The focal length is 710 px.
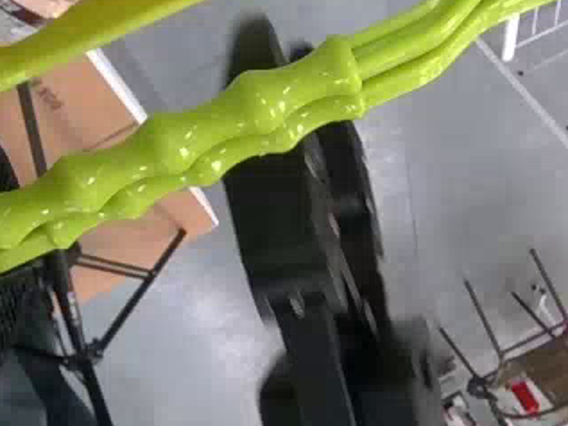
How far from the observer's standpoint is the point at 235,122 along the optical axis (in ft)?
0.489

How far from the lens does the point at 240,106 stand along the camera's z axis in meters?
0.148

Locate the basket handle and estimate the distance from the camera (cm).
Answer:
(180, 147), 14.9 cm

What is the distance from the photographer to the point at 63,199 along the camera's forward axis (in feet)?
0.484

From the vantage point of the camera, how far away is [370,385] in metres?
0.237

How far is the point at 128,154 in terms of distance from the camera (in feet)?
0.492

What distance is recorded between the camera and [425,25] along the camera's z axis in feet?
0.496

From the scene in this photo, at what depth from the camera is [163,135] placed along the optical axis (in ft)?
0.487
